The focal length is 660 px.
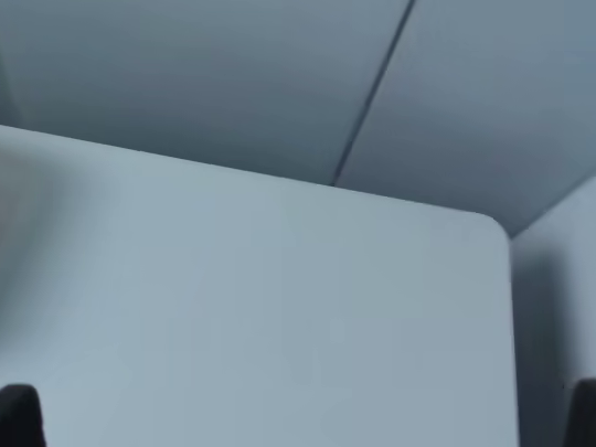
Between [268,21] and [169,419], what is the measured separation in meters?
0.34

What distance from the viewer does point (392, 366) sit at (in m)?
0.56

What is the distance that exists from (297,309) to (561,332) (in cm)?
30.4

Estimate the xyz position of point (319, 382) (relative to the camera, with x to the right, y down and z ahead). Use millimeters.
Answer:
(18, 130, 542)

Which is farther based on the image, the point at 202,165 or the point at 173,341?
the point at 202,165

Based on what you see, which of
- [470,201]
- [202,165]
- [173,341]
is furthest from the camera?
[470,201]

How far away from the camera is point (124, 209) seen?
1.931 feet

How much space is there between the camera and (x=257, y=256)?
588 millimetres

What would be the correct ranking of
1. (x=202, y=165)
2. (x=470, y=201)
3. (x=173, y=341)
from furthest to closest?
(x=470, y=201), (x=202, y=165), (x=173, y=341)

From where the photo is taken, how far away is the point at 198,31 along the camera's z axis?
58.9 cm

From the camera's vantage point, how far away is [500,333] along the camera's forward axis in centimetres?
59.3

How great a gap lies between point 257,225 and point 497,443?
27.1 cm

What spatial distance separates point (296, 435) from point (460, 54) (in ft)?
1.13

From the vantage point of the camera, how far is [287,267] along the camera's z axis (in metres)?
0.59

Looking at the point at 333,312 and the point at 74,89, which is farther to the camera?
the point at 74,89

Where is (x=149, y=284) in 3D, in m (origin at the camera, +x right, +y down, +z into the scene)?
(-0.125, 0.051, 0.558)

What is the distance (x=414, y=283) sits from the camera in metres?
0.60

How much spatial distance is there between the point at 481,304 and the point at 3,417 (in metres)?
0.55

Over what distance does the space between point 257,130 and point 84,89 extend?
18.0cm

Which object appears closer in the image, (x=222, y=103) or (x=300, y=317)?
(x=300, y=317)

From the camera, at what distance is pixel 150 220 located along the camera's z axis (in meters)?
0.59

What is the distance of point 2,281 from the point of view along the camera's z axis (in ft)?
1.76

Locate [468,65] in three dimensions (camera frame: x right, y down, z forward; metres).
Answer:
(0.148, -0.137, 0.588)
